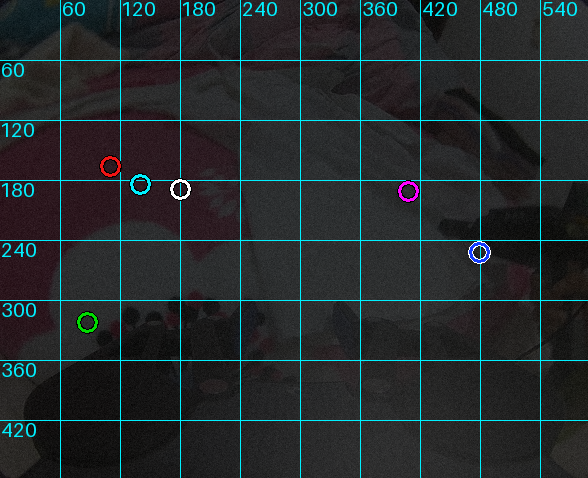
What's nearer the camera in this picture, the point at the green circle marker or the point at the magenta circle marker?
The point at the green circle marker
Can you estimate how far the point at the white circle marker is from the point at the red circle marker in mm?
About 78 mm
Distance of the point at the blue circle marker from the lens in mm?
About 258 mm
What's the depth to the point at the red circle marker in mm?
About 200 mm
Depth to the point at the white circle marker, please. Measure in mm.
About 207 mm
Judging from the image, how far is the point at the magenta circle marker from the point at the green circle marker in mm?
About 291 mm
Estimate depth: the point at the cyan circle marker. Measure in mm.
About 196 mm
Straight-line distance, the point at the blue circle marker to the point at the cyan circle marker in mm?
About 345 mm
